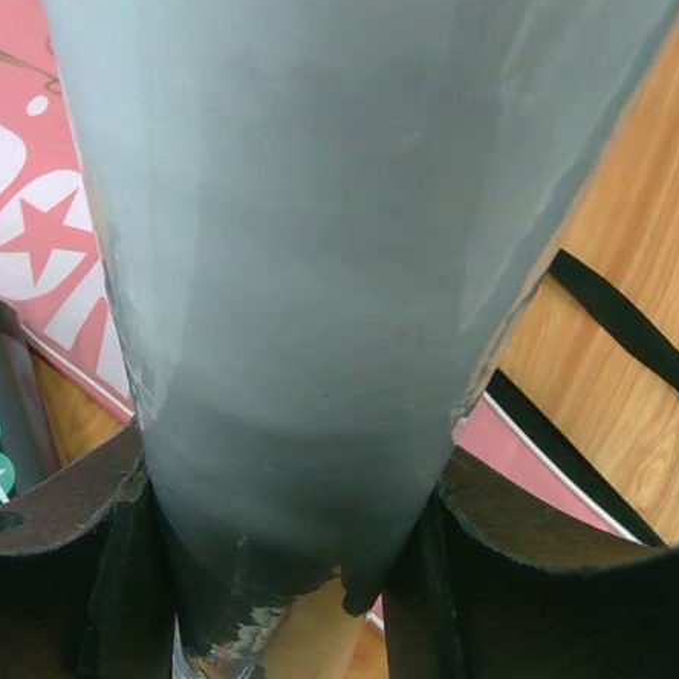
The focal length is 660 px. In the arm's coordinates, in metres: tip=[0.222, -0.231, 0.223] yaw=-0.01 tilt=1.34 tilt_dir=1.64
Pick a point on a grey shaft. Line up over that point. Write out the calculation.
Grey shaft: pixel (349, 101)
Where the gripper would land: (417, 521)
Gap right in the image ≈ 0.037 m (measured in the arm's xy plane; from this camera angle, the point appears left of the landing spot)
Gap up in the image ≈ -0.012 m (measured in the arm's xy plane; from this camera angle, the point appears above the landing spot)
Image right, in the arm's axes = (cos(yaw), sin(yaw)) = (cos(-0.01), sin(-0.01)) = (1.000, -0.010)
Image up, in the arm's axes = (-sin(yaw), cos(yaw)) = (0.010, 1.000)
Move = gap right · image right + gap up · image up = 0.037 · (1.000, -0.010) + (-0.012) · (0.010, 1.000) = (0.037, -0.012) m
Goal = tip + move = (0.222, -0.231) + (0.037, -0.012) = (0.259, -0.243) m
Distance to move = √(0.037² + (-0.012)²) = 0.039 m
Lined up before the move (within 0.02 m)? 0.039 ≥ 0.02, so no
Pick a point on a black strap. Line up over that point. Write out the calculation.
Black strap: pixel (597, 295)
Where the gripper would land: (417, 521)
Gap right in the image ≈ 0.102 m
Gap up in the image ≈ 0.111 m
Image right, in the arm's axes = (cos(yaw), sin(yaw)) = (cos(-0.01), sin(-0.01)) = (1.000, -0.010)
Image up, in the arm's axes = (-sin(yaw), cos(yaw)) = (0.010, 1.000)
Move = gap right · image right + gap up · image up = 0.102 · (1.000, -0.010) + 0.111 · (0.010, 1.000) = (0.103, 0.110) m
Goal = tip + move = (0.222, -0.231) + (0.103, 0.110) = (0.325, -0.121) m
Distance to move = √(0.103² + 0.110²) = 0.151 m
Lined up before the move (within 0.02 m)? 0.151 ≥ 0.02, so no
